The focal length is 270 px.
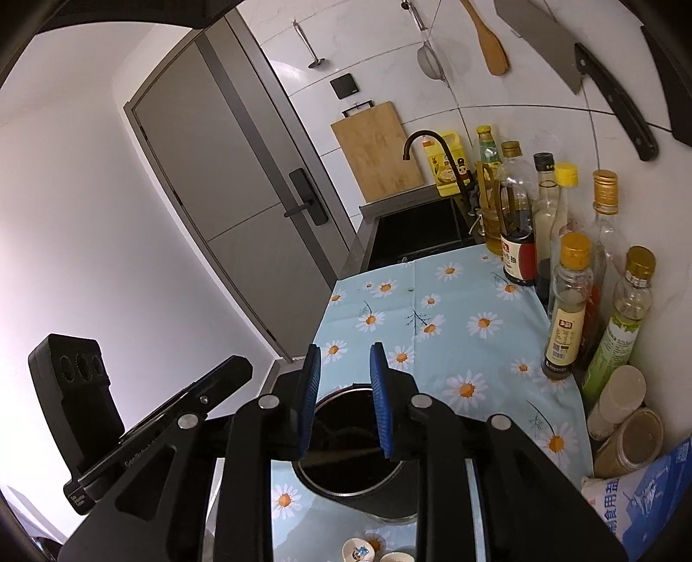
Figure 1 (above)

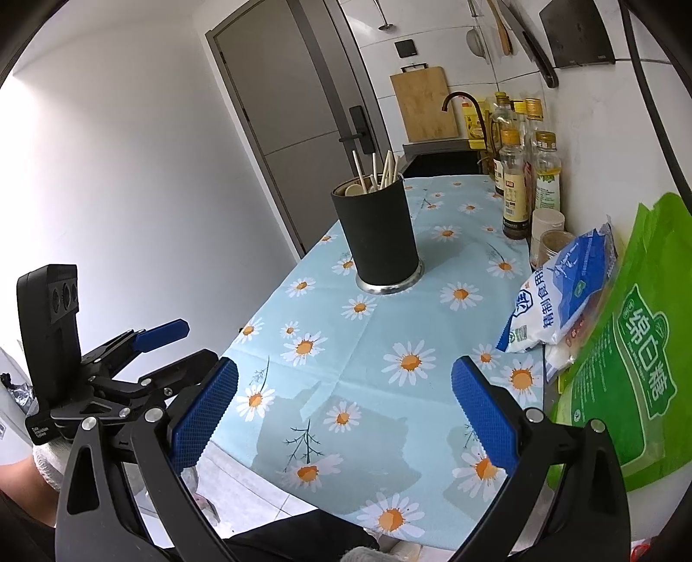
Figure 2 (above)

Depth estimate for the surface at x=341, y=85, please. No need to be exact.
43 inches
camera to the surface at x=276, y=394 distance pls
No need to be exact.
13 inches
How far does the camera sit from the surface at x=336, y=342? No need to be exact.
15 inches
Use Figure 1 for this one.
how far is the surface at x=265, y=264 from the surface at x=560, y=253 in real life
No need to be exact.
55 inches
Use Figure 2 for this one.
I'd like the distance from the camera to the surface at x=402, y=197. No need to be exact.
14 inches
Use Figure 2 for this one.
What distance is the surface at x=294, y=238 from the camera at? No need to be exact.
79 inches
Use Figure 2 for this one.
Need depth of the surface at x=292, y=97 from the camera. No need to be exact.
49 inches
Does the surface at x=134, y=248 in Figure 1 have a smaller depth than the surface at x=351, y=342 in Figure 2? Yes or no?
No
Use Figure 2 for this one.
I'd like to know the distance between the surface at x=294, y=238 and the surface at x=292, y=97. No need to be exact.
42 inches
